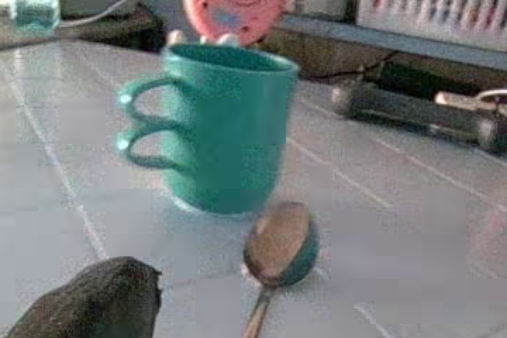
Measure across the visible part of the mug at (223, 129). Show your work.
Physical span ~ 9.3 cm
Endpoints: (125, 111), (284, 141)
Span in the image = sqrt((284 - 125)**2 + (141 - 111)**2) = 162 px
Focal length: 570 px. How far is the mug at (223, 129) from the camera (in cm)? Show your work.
Distance = focal length * physical span / span in the image = 570 * 9.3 / 162 = 32.7 cm
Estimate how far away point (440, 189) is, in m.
0.480
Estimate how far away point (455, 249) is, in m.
0.374
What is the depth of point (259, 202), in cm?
36.4
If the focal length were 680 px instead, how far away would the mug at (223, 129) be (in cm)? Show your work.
Distance = focal length * physical span / span in the image = 680 * 9.3 / 162 = 39.0 cm
